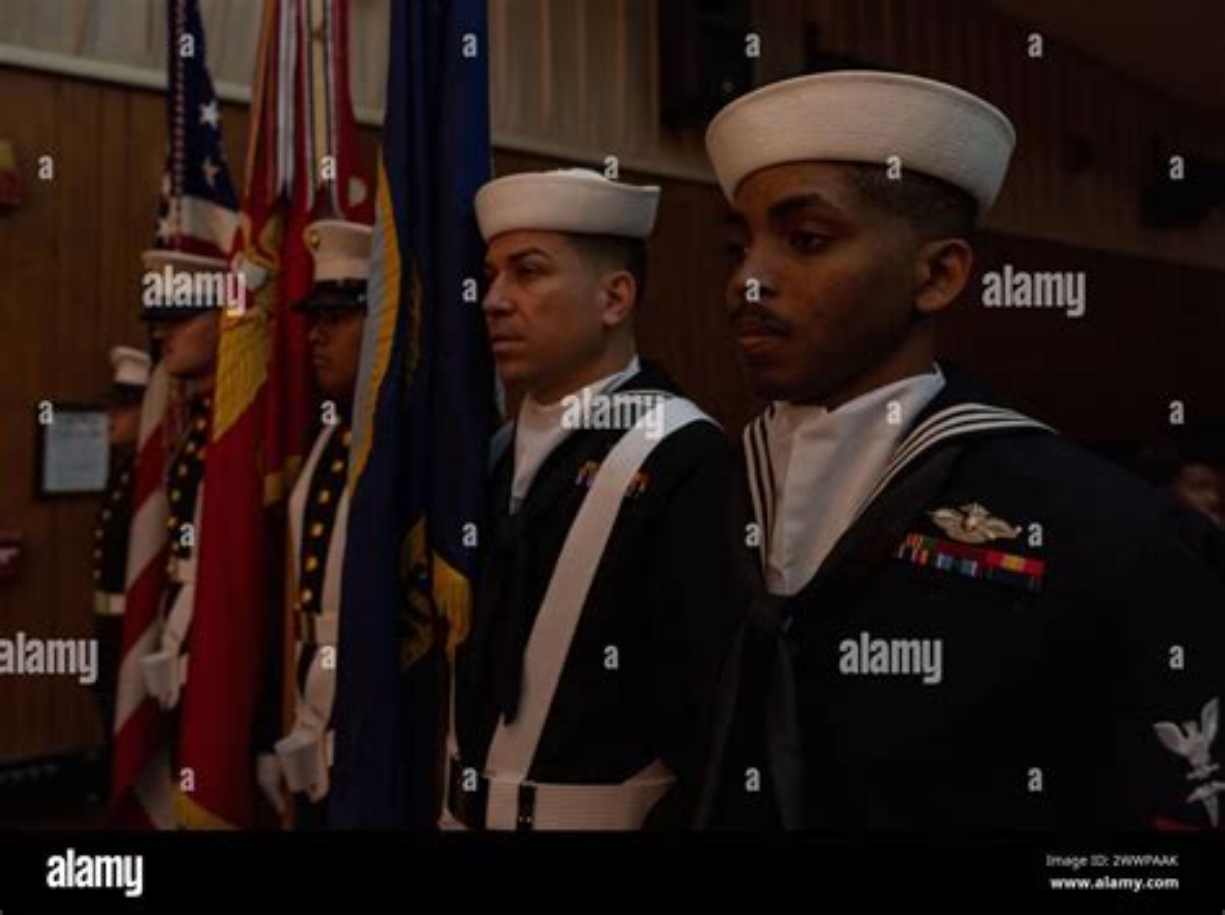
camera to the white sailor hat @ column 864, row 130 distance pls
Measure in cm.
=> 131.0 centimeters.
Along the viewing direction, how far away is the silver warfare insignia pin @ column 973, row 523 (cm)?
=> 127.8 centimeters.
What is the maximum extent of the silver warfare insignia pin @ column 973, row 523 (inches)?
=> 3.0 inches.
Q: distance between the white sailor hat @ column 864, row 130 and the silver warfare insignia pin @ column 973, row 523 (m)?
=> 0.344 meters.
